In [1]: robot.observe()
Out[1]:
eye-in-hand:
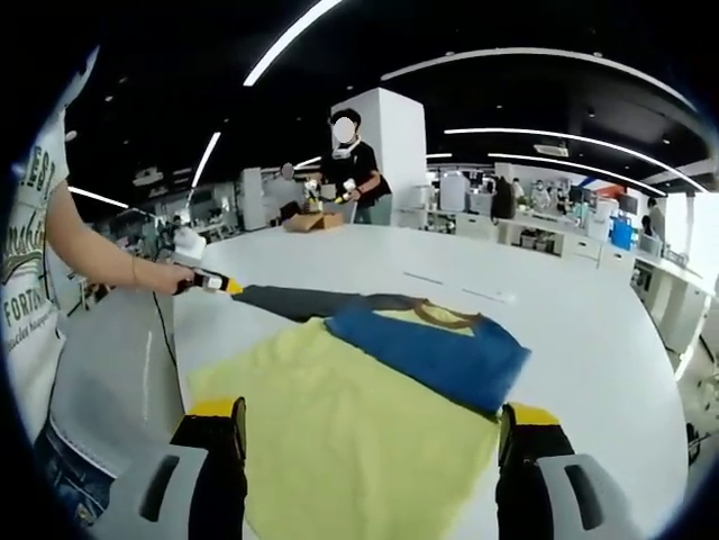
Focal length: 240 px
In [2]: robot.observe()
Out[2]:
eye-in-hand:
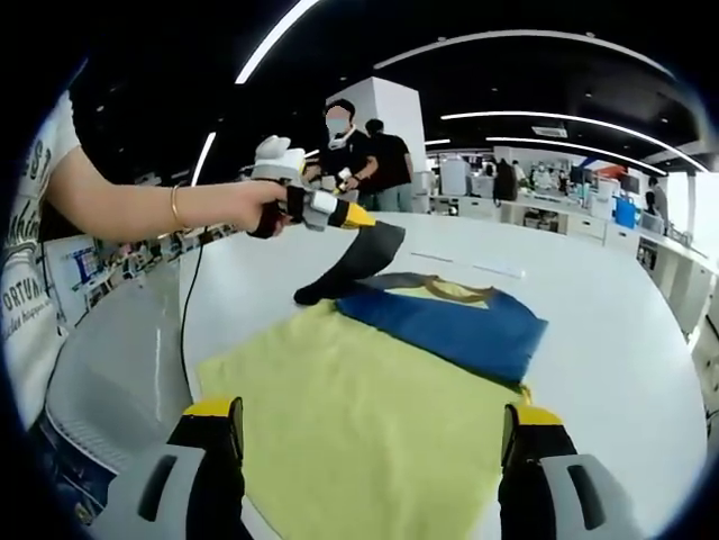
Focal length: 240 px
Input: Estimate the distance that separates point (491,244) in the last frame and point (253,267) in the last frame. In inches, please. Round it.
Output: Around 29 inches.
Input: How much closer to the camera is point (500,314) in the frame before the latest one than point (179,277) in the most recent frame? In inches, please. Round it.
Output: 13 inches.
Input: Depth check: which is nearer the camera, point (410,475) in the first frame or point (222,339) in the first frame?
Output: Point (410,475) in the first frame.
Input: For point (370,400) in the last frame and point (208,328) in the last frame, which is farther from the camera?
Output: Point (208,328) in the last frame.
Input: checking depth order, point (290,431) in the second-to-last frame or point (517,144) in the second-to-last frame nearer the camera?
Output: Point (290,431) in the second-to-last frame.
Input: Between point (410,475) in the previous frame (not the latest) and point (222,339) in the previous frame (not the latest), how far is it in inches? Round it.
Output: Around 15 inches.
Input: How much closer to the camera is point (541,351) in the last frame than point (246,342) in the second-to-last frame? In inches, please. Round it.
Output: 5 inches.
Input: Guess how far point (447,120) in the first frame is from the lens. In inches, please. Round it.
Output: Around 140 inches.
